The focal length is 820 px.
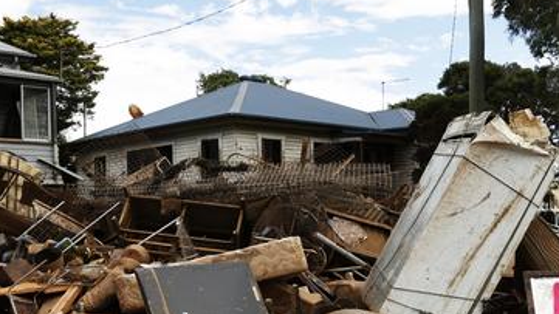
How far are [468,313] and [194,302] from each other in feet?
9.00

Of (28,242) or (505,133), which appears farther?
(28,242)

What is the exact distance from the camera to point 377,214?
9.53m

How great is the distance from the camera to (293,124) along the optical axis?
21.2 m

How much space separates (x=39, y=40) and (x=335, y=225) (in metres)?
25.2

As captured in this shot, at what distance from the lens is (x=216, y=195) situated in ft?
32.8

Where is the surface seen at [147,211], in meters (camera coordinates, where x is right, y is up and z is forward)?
(-1.63, -0.67, 10.04)

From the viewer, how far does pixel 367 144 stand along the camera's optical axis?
22717 millimetres

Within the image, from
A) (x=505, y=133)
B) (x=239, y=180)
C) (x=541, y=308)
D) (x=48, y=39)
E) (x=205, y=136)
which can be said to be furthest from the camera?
(x=48, y=39)

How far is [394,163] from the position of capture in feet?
76.5

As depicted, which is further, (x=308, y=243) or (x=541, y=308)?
(x=308, y=243)

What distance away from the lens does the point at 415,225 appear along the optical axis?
7273 millimetres

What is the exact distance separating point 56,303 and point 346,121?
16509 mm

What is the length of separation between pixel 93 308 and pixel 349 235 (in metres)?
3.51

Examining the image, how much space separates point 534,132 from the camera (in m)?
7.15

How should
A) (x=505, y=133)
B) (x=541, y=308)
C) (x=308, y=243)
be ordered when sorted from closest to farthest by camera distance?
(x=541, y=308) → (x=505, y=133) → (x=308, y=243)

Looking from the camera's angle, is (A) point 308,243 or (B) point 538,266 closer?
(B) point 538,266

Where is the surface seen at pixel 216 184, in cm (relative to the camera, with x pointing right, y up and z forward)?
(-79, -35, 1020)

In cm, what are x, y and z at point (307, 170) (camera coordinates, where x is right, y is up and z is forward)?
(35, -18, 1042)

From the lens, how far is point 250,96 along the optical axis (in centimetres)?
2210

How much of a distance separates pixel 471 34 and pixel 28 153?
11352mm

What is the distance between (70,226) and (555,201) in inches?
491

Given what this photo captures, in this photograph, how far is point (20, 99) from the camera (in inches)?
743
